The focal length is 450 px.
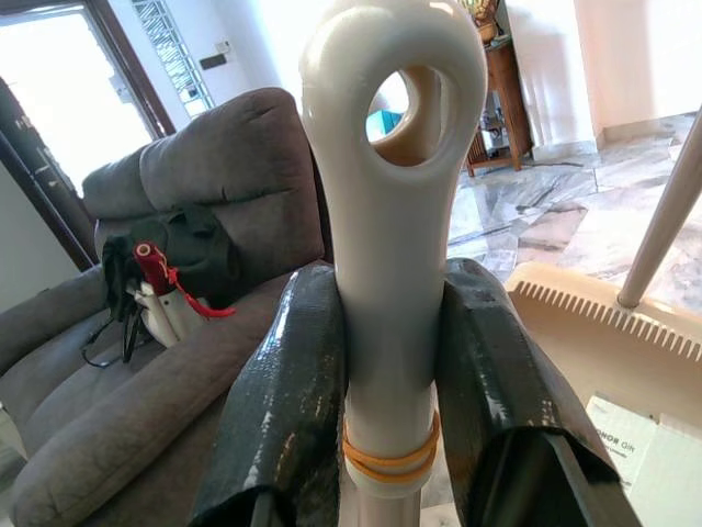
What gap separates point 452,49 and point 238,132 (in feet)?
2.791

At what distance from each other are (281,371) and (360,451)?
4.8 cm

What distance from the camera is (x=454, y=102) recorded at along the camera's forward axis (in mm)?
67

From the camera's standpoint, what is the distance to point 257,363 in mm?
67

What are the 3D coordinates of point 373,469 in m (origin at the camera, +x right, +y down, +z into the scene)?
(0.004, 0.047, 0.101)

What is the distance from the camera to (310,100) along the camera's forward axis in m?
0.063

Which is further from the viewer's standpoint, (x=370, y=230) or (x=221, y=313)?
(x=221, y=313)

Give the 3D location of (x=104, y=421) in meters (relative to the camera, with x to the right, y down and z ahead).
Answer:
(-0.395, 0.248, 0.702)

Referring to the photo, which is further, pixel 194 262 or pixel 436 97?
pixel 194 262

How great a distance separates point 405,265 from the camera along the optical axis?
0.240 ft

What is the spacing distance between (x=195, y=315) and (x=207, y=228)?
0.576ft

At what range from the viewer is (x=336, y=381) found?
65 mm

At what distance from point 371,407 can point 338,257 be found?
0.113ft

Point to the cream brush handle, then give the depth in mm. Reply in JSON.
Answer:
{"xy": [389, 165], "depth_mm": 66}

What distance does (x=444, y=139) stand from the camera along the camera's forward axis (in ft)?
0.221

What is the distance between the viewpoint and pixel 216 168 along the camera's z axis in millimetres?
904

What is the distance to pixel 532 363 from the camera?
0.203 ft

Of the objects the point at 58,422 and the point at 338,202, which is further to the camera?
the point at 58,422
